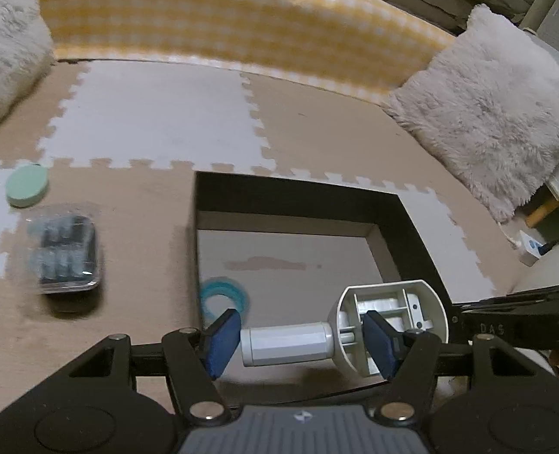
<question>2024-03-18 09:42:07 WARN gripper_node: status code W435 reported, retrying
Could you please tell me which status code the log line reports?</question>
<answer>It reports W435.</answer>
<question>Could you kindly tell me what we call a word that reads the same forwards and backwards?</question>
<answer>Such a word is called a palindrome.</answer>
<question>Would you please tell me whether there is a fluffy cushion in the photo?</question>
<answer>Yes, there is a fluffy, pale cushion at the right.</answer>
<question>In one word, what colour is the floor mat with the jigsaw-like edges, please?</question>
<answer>White</answer>
<question>Find which of the green round disc seen at (27, 185) and the yellow checked bolster seen at (216, 7) lies farther from the camera.</question>
<answer>I'd go with the yellow checked bolster.</answer>
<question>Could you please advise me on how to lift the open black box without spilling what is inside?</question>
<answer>Hold it by opposite sides and keep it level as you lift.</answer>
<question>depth of point (476, 309)
I need it in centimeters.</question>
<answer>18.9 cm.</answer>
